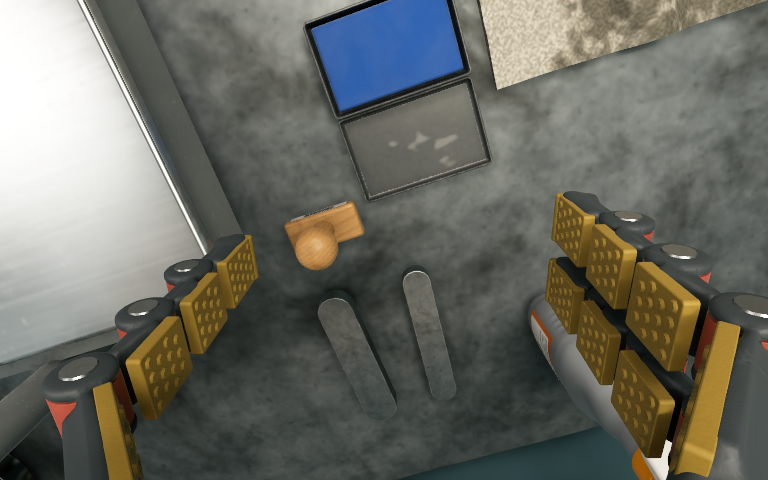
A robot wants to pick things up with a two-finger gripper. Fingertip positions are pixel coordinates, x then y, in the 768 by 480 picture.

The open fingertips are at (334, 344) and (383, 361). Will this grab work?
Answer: No

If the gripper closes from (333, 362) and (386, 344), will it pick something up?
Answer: Yes

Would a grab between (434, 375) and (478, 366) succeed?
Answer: No

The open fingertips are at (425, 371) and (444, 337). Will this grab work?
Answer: No

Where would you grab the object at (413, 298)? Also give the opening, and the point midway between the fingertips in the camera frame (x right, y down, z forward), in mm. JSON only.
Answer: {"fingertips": [[405, 337], [453, 326]], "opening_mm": 47, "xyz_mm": [43, 87, 426]}

